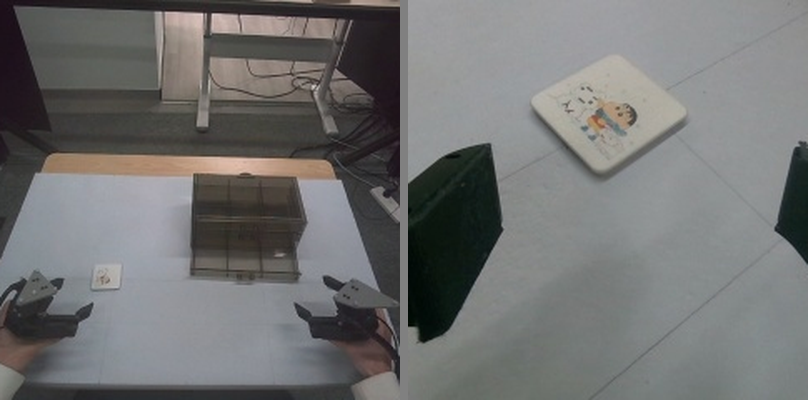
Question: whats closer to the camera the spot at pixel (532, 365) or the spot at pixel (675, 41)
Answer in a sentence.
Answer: From the camera's viewpoint, the closer of the spot at pixel (532, 365) and the spot at pixel (675, 41) is the spot at pixel (532, 365).

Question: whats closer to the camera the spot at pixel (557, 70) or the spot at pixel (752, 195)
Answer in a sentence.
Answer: From the camera's viewpoint, the closer of the spot at pixel (557, 70) and the spot at pixel (752, 195) is the spot at pixel (752, 195).

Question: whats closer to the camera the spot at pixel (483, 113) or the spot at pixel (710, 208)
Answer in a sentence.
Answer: From the camera's viewpoint, the closer of the spot at pixel (483, 113) and the spot at pixel (710, 208) is the spot at pixel (710, 208).

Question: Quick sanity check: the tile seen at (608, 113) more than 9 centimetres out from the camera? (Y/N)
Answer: Y

